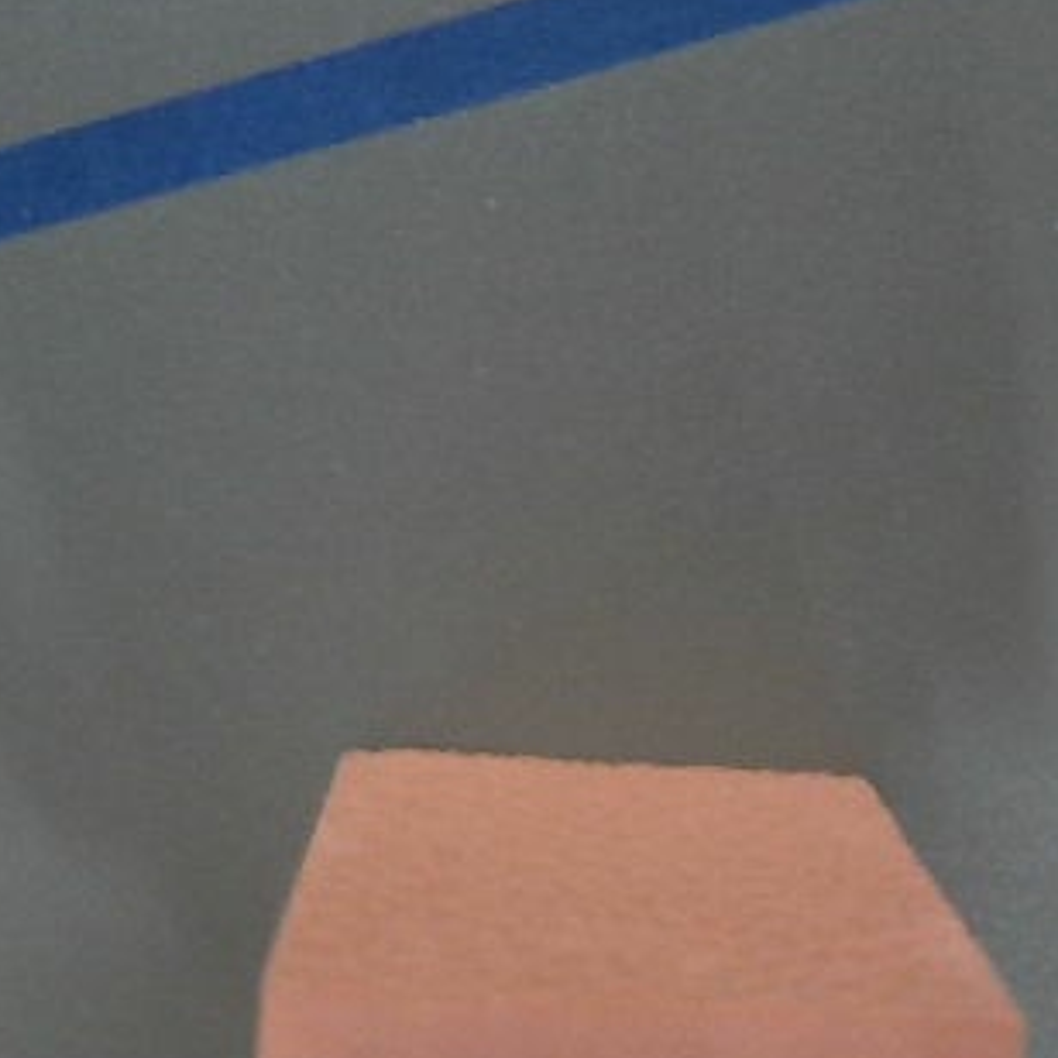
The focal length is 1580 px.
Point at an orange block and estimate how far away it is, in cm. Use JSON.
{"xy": [558, 977], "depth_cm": 12.2}
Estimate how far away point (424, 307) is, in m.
0.18
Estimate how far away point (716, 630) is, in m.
0.19
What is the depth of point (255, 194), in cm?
18.3
